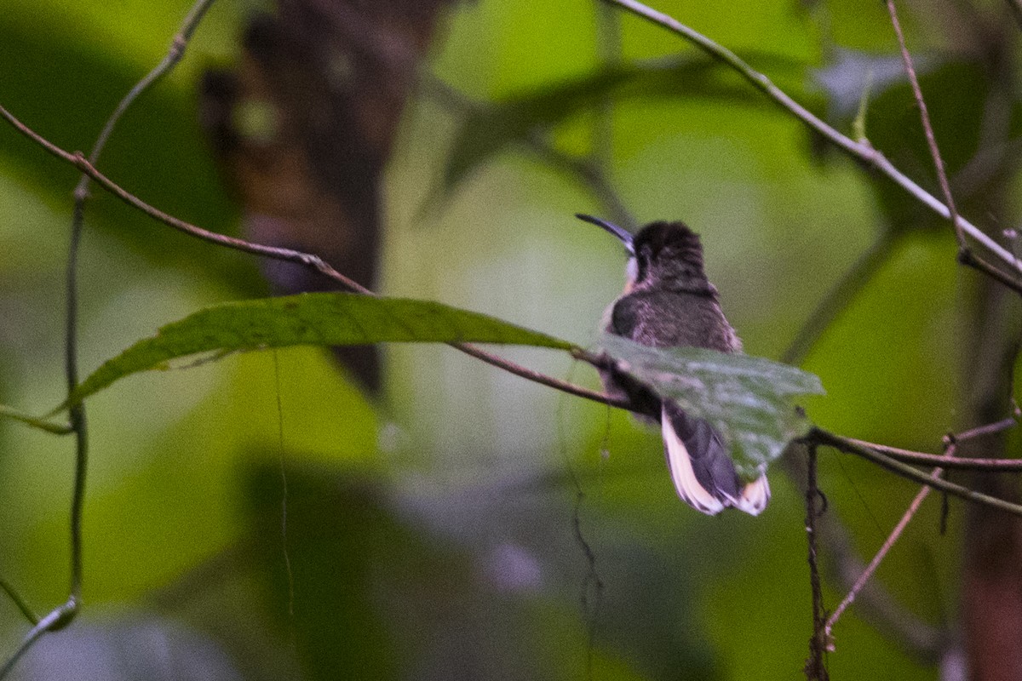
Checking: how far is the surface at (341, 564) from my camera right now? I need it in mm. Number only.
Answer:
490
Checking: how far is the hummingbird at (671, 323) from my camera right now? I need it in mm. Number only.
Answer:
404
Checking: how far is the twig at (879, 557) from my camera right now? I need it in mm. Number only.
Answer:
358
Checking: how far is the surface at (269, 103) from my camera right now? I need it in mm. Number only.
Answer:
499
Checking: how far is the surface at (245, 108) from my camera right now? I need it in mm. Number only.
Answer:
503
Checking: how far is the surface at (240, 218) from my camera right now? I need it in mm. Number only.
Answer:
490
How much distance lies between the surface at (240, 218) and the hummingbird at (671, 323), point to point? I need it in mm. Number only.
Answer:
179
